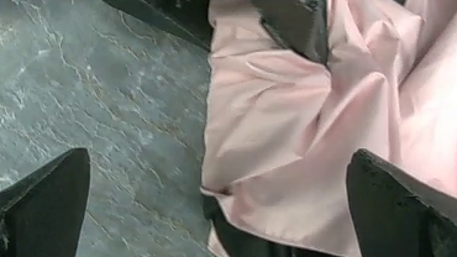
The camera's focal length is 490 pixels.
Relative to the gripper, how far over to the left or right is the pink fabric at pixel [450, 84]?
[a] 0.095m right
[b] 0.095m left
[a]
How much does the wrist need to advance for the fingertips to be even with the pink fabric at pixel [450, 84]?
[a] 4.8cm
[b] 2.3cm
[a]
